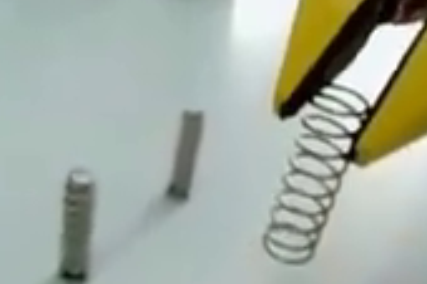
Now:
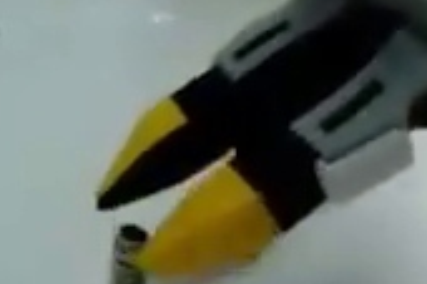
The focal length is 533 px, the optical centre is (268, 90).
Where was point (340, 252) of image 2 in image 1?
[181, 267]
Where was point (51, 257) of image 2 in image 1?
out of view
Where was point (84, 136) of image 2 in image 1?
out of view
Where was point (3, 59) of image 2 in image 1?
out of view
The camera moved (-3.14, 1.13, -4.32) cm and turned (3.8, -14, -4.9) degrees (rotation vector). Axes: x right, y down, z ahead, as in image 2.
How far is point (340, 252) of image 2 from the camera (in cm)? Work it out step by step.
In image 1: (181, 267)
Lens distortion: too large to triangulate
Estimated depth ≈ 29.8 cm
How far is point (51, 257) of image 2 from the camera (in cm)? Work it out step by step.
In image 1: out of view, so can't triangulate
Estimated depth ≈ 23.8 cm
